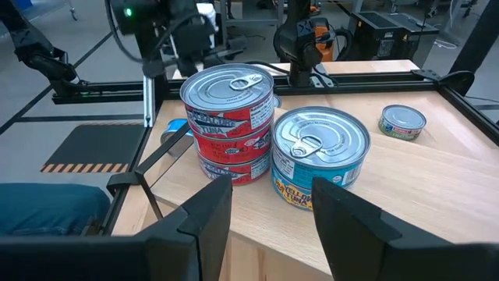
In the photo, does the silver-topped tin @ 321,140 need to be moved right or left to come in line with the stationary gripper?
Answer:
left
Which side of the frame should the teal-labelled tin @ 297,195 be slid toward to align with the gripper?
Answer:
left
From the silver-topped tin @ 321,140, which vertical direction in the image leads to the teal-labelled tin @ 297,195? Say up or down.
Answer:
down
